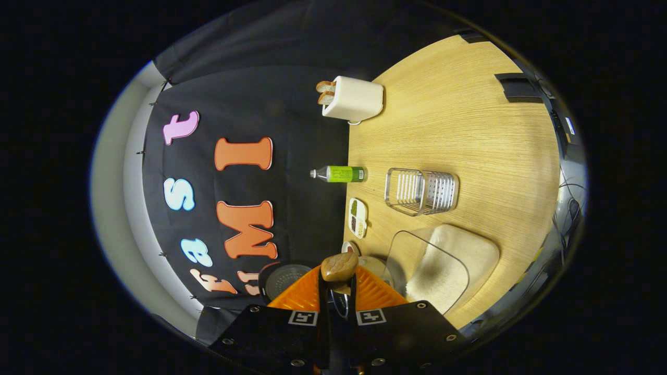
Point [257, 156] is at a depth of 694 mm.
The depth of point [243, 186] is 701 mm.
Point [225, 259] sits 726 mm from the camera.
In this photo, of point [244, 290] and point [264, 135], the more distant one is point [244, 290].
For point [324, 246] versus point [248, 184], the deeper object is point [324, 246].
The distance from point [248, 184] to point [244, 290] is 829 mm.
